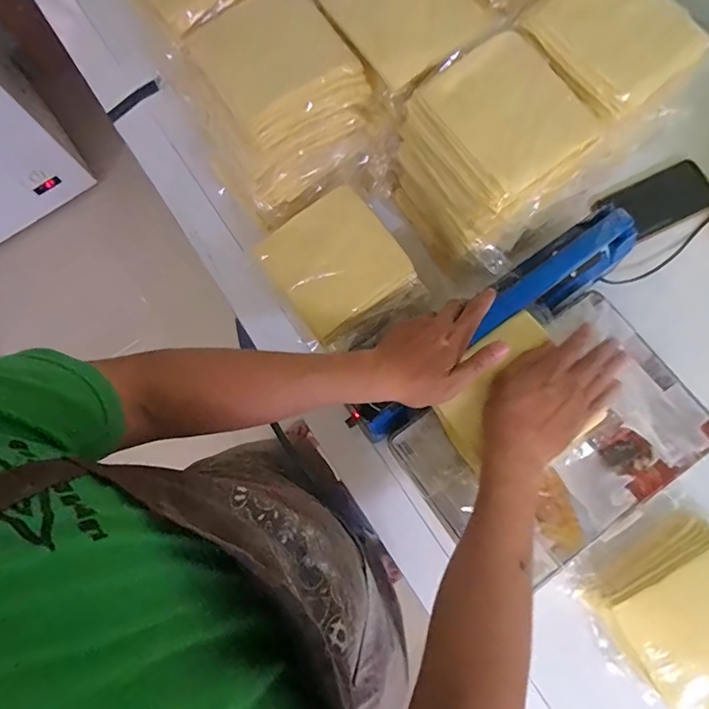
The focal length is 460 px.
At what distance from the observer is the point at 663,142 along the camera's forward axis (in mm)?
652

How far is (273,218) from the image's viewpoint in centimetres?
57.8

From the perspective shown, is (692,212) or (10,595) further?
(692,212)

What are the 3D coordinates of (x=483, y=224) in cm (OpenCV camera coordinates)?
(14.0, -14.0, 49.0)

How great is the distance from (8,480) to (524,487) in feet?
1.179

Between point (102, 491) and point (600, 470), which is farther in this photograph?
point (600, 470)

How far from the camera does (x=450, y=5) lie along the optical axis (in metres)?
0.507

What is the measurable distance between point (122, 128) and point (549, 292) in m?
0.699

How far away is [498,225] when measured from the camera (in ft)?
1.609

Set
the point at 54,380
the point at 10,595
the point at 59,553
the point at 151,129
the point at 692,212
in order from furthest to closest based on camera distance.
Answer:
1. the point at 151,129
2. the point at 692,212
3. the point at 54,380
4. the point at 59,553
5. the point at 10,595

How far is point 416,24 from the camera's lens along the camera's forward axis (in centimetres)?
51.6

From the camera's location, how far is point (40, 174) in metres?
1.688

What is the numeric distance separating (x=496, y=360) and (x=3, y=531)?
1.224 feet

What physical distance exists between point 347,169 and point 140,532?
0.473 m

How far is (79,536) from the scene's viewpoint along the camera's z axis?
0.210 metres

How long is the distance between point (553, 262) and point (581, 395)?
0.150 meters

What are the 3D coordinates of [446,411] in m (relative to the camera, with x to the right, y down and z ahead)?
(0.095, 0.059, 0.467)

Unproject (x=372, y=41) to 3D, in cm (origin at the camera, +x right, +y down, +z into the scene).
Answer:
(2.1, -35.1, 51.5)

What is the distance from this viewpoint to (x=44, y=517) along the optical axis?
0.675 feet

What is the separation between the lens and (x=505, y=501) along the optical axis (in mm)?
390

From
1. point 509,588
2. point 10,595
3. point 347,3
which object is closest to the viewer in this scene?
point 10,595

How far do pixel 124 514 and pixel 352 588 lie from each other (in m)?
0.270

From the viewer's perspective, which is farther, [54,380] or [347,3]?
[347,3]
